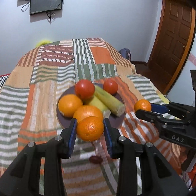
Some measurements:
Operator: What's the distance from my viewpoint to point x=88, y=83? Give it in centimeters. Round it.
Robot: Around 22 cm.
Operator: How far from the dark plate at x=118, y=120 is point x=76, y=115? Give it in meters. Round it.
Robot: Around 0.11 m, point to point.
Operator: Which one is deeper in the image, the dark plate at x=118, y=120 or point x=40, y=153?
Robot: The dark plate at x=118, y=120 sits farther back.
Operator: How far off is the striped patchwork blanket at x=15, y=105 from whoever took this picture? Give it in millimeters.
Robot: Depth: 212 mm.
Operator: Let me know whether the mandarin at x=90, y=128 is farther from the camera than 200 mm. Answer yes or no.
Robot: No.
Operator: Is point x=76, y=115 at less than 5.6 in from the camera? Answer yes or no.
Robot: No.
